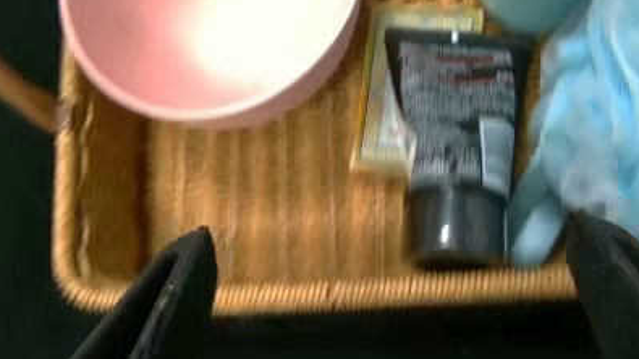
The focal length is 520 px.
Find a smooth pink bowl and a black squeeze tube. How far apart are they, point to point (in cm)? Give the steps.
Smooth pink bowl: pixel (209, 44), depth: about 30.5 cm
Black squeeze tube: pixel (458, 70), depth: about 25.3 cm
Gap in the image plane: about 13.9 cm
Depth gap = 30.5 - 25.3 = 5.2 cm
Straight-line distance = sqrt(gap in the image plane^2 + depth gap^2) = sqrt(13.9^2 + 5.2^2) = 14.8 cm
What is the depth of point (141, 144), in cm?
31.8
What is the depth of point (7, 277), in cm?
32.0
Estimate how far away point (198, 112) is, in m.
0.233
